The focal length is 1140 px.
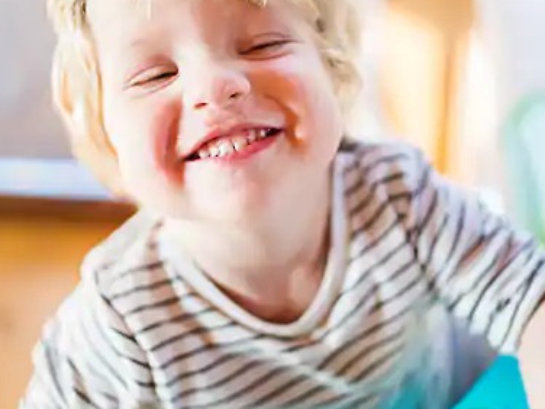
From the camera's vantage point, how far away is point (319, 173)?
695 millimetres

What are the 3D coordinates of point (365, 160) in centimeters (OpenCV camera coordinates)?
(6, -3, 76)

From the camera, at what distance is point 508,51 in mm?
970

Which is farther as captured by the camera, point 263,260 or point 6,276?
point 6,276

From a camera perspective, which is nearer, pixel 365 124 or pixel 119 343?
pixel 119 343

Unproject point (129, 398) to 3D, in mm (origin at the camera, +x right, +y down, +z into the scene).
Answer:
(-89, 121, 717)

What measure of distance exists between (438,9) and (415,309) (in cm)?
52

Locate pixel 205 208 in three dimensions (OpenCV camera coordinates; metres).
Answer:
(-0.04, 0.00, 0.64)

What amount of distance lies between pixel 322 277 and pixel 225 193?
133mm

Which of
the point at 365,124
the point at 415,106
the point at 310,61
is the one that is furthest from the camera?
the point at 415,106

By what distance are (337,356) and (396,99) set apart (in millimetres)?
600

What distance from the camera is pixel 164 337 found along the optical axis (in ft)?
2.34

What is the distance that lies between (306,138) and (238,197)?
0.17 ft

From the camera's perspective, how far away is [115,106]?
662 mm

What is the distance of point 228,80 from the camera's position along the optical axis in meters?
0.62

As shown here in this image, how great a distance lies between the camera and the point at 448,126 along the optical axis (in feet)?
4.24

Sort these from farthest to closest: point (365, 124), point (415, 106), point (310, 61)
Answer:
point (415, 106) > point (365, 124) > point (310, 61)

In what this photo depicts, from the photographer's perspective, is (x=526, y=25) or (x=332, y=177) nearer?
(x=332, y=177)

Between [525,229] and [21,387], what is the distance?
70 cm

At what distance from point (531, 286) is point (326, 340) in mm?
133

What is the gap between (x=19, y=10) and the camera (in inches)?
53.3

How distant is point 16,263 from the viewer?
144 cm

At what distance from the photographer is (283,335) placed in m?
0.72
